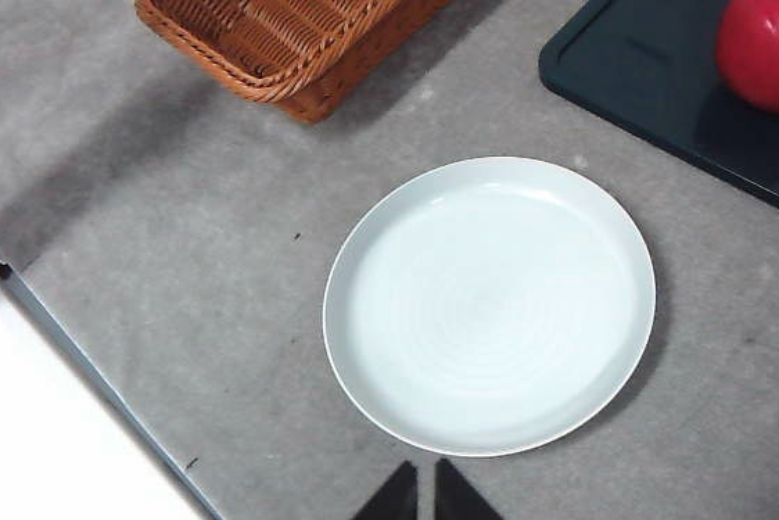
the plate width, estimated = 184 millimetres
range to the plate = 361 millimetres
